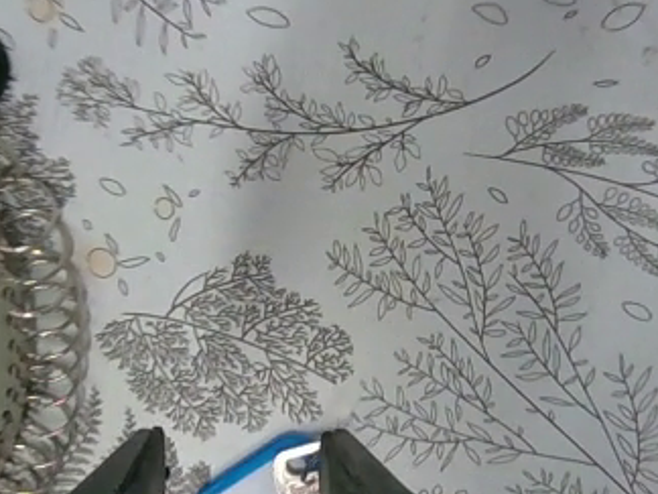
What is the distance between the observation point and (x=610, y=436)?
0.726ft

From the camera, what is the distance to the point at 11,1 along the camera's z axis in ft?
0.73

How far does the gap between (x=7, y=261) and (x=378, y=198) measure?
0.11 meters

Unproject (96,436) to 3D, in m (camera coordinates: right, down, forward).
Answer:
(-0.073, 0.059, 0.239)

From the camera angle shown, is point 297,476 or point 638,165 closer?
point 638,165

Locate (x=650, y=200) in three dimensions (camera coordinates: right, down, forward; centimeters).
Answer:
(8.0, -1.1, 21.1)

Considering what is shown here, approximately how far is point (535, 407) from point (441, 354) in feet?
0.10

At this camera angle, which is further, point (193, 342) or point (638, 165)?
point (193, 342)

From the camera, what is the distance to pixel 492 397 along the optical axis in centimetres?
22.3

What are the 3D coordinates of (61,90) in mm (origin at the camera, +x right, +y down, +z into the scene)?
(-75, -44, 224)

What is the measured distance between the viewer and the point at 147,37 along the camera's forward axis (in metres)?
0.22

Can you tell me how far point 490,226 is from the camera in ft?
0.71

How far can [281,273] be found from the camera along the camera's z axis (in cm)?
22.5

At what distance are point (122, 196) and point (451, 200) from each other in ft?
0.30

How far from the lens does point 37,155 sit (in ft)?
0.75

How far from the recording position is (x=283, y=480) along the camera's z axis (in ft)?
0.77

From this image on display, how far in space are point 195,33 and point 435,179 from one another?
0.07 metres

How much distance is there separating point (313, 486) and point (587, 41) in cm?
14.0

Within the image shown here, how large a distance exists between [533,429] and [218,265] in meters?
0.10

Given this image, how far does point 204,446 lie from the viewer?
0.23 meters
